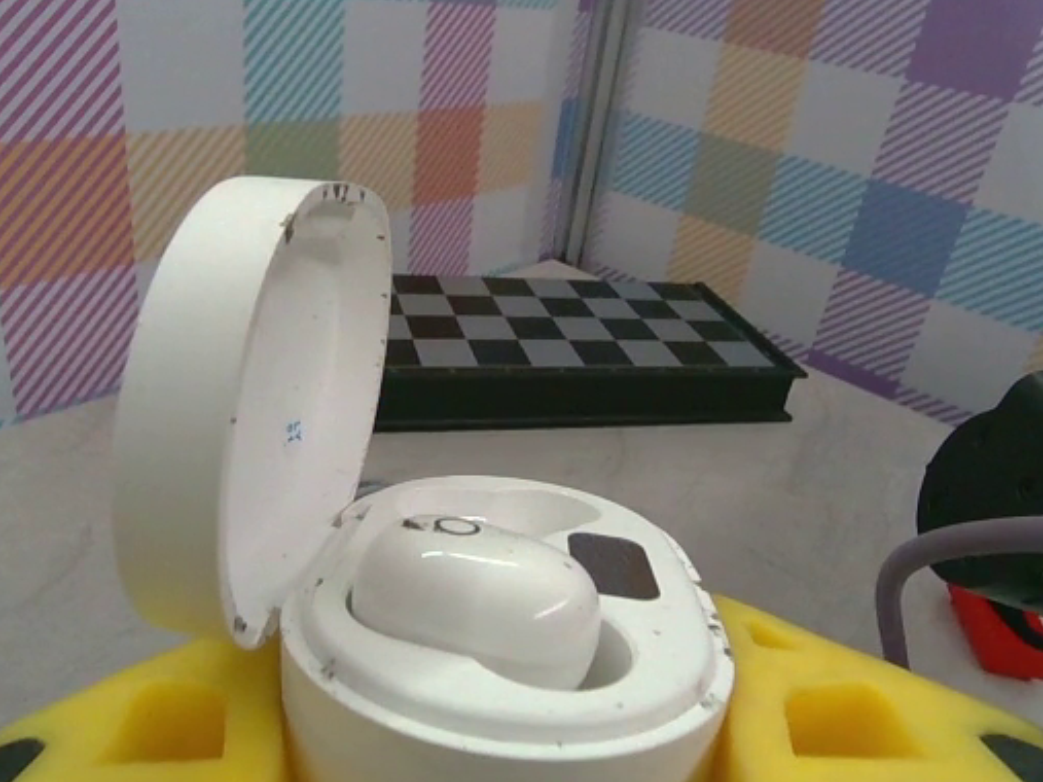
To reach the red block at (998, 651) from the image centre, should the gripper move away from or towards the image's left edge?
Away from

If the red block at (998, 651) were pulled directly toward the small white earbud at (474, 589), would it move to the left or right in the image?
Left

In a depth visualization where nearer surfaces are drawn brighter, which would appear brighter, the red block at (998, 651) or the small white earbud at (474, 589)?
The small white earbud

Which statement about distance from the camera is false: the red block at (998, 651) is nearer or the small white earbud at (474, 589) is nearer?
The red block is nearer

